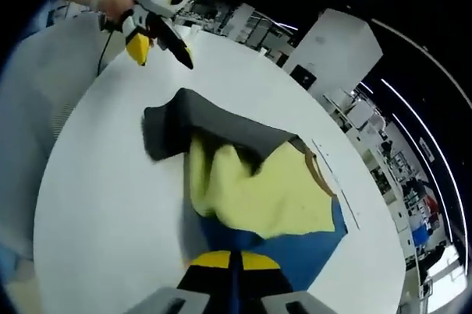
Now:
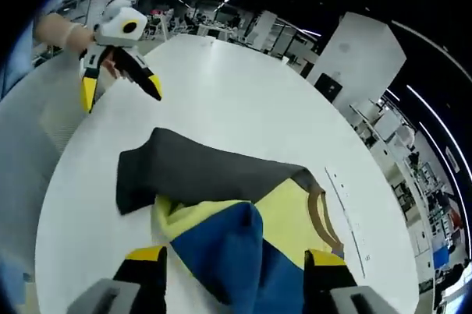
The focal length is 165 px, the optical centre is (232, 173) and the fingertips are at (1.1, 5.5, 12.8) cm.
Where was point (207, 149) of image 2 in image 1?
[223, 111]
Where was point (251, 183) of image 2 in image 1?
[260, 141]
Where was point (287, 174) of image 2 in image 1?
[285, 138]
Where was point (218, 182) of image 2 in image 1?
[235, 137]
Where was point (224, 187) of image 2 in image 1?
[240, 142]
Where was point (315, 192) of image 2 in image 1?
[309, 153]
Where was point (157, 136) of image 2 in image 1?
[184, 95]
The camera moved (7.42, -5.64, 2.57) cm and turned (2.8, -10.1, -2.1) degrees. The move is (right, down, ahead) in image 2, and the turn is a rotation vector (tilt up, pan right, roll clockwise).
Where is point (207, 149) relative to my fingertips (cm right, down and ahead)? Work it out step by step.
Same point in image 1: (223, 111)
Lens distortion: small
Corrected for the turn = (223, 111) rotated by (-2.8, 10.1, 2.1) degrees = (254, 120)
Disparity in x = 254 - 207 = 47 px
Pixels from centre = 254 - 232 = 22 px
Depth = (focal length * move right - pixels from centre * move ahead) / disparity = (165 * 7.42 - 22 * 2.57) / 47 = (1224.3 - 56.54) / 47 = 1167.76 / 47 = 24.8 cm
Right of the camera = (x - centre x) * depth / focal length = (207 - 232) * 24.8 / 165 = -3.8 cm
Down from the camera = (y - centre y) * depth / focal length = (149 - 173) * 24.8 / 165 = -3.6 cm
From the fingertips = (right, down, depth) - fingertips = (-3.8, -3.6, 24.8) - (1.1, 5.5, 12.8) = (-4.9, -9.1, 12.0) cm
Between the fingers? no
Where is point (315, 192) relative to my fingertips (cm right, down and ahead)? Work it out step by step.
Same point in image 1: (309, 153)
Lens distortion: small
Corrected for the turn = (309, 153) rotated by (-2.8, 10.1, 2.1) degrees = (348, 163)
Disparity in x = 348 - 315 = 33 px
Pixels from centre = 348 - 232 = 116 px
Depth = (focal length * move right - pixels from centre * move ahead) / disparity = (165 * 7.42 - 116 * 2.57) / 33 = (1224.3 - 298.12) / 33 = 926.18 / 33 = 28.1 cm
Right of the camera: about 15.5 cm
Down from the camera: about 3.5 cm
From the fingertips = (right, down, depth) - fingertips = (15.5, 3.5, 28.1) - (1.1, 5.5, 12.8) = (14.4, -2.0, 15.3) cm
Between the fingers? no
